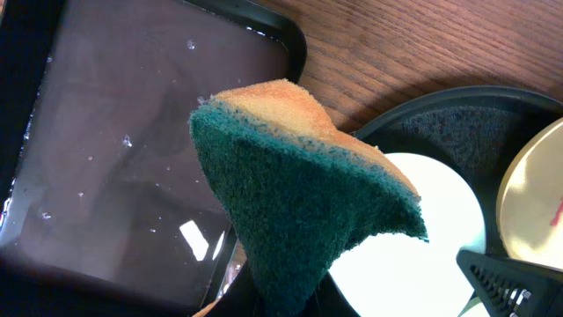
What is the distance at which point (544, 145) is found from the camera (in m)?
0.24

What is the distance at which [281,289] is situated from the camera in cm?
6.4

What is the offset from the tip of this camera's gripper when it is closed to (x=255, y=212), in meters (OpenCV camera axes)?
(-0.005, -0.022, -0.035)

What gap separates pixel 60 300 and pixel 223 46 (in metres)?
0.25

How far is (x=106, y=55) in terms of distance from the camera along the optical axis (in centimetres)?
21.9

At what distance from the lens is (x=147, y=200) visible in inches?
9.36

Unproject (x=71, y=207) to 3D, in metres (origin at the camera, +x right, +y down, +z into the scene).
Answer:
(-0.174, 0.040, 0.233)

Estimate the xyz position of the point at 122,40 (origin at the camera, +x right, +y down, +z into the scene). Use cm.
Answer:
(-12.4, -9.1, 21.8)

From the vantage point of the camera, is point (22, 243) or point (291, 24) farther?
point (22, 243)

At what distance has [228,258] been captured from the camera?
25.1cm

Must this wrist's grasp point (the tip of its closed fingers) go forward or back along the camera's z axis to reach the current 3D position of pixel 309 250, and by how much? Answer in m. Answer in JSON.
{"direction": "back", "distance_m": 0.035}

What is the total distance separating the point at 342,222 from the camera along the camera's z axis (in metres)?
0.06

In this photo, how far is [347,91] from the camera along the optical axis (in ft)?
0.80

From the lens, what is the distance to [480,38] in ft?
0.81

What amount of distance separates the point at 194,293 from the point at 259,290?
0.22 metres

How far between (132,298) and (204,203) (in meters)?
0.11

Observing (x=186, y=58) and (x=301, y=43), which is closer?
(x=301, y=43)

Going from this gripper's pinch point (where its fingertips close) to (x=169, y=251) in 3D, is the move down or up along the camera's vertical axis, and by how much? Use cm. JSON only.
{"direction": "down", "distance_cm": 4.6}

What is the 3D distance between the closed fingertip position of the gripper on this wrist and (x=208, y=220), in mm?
164

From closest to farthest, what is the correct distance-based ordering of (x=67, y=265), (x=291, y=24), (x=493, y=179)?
(x=291, y=24)
(x=67, y=265)
(x=493, y=179)

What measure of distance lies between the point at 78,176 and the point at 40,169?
29mm

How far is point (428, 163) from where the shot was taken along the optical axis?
24.0cm

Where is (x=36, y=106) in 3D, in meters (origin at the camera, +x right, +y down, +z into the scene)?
(-0.191, -0.040, 0.218)

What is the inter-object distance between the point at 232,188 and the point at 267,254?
16 millimetres

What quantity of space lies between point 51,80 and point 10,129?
0.05 m

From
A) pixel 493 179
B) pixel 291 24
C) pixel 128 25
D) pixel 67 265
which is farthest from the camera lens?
pixel 493 179

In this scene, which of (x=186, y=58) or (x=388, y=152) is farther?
(x=388, y=152)
